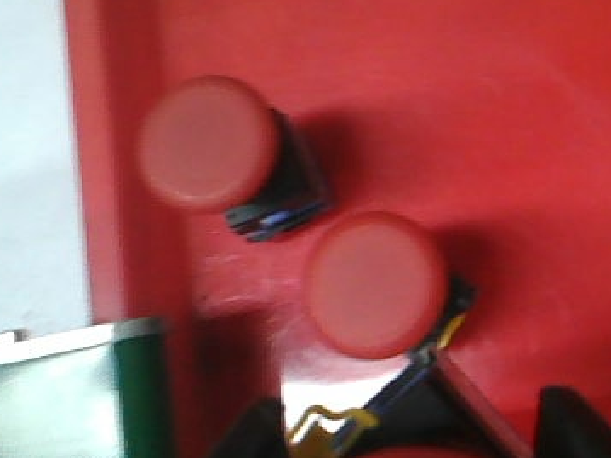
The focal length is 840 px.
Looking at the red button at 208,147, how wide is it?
~39 mm
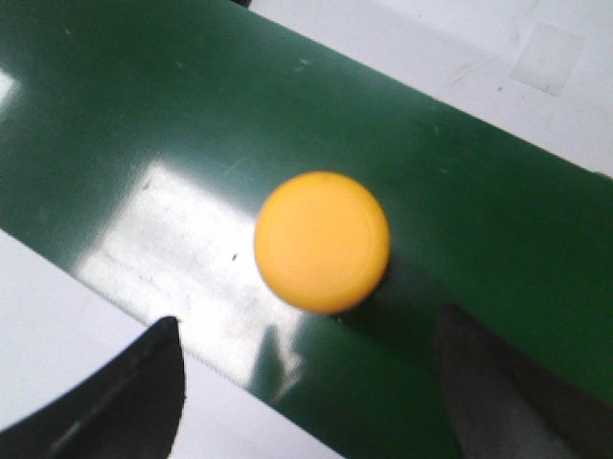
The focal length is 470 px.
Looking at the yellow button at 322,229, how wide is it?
~37 mm
